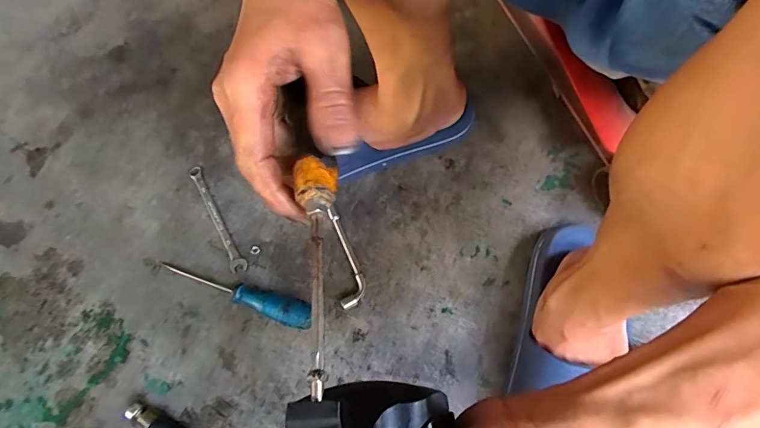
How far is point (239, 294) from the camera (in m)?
0.482
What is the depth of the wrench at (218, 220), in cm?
52.8
